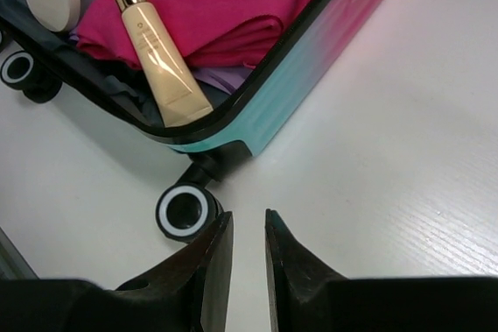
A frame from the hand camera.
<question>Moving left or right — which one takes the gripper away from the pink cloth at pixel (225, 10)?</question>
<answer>right</answer>
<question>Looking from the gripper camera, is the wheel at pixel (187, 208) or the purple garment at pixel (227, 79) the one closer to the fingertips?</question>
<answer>wheel</answer>
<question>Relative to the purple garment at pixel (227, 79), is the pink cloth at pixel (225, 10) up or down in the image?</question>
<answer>up</answer>
